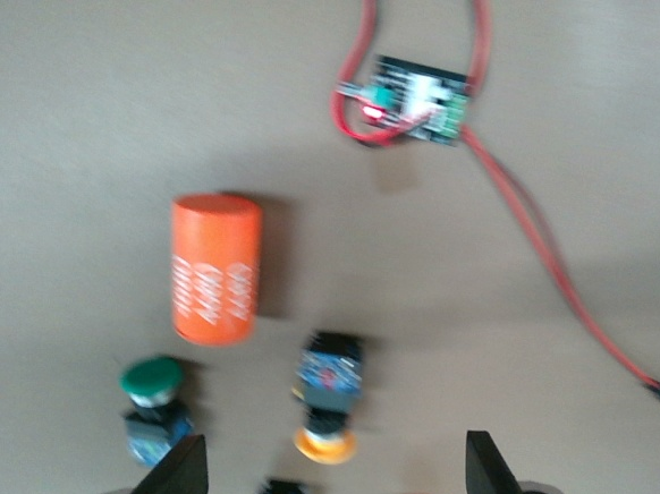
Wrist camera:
Q1. Would a 300 mm advance of the TCP along its approach vector fall short of the yellow-capped button located at (327, 402)?
1) Yes
2) No
A1. 2) No

Q2. Say whether the green-capped button located at (154, 402) is left of the gripper.
1) Yes
2) No
A2. 1) Yes

Q3. Q: fingertip offset to the orange cylinder located at (216, 283) in gripper frame?
1) right by 74 mm; down by 51 mm; forward by 86 mm
2) right by 74 mm; up by 51 mm; forward by 86 mm
3) left by 74 mm; down by 51 mm; forward by 86 mm
4) left by 74 mm; up by 51 mm; forward by 86 mm
A3. 4) left by 74 mm; up by 51 mm; forward by 86 mm

Q4. What left-right and up-down translation of the end effector aligns it with the small circuit board located at (414, 100), leaving depth alone?
1) right by 35 mm; down by 146 mm
2) left by 35 mm; down by 146 mm
3) right by 35 mm; up by 146 mm
4) left by 35 mm; up by 146 mm
A4. 3) right by 35 mm; up by 146 mm

Q5. Is the yellow-capped button located at (327, 402) located on the left relative to the gripper in this image?
1) No
2) Yes
A5. 2) Yes

Q6. depth from camera for the small circuit board located at (414, 100)
1) 131 mm
2) 223 mm
3) 379 mm
A6. 2) 223 mm

Q7. In the direction the gripper is pointing, how far off is the green-capped button located at (154, 402)?
1) 133 mm
2) 230 mm
3) 398 mm
4) 688 mm
A7. 1) 133 mm

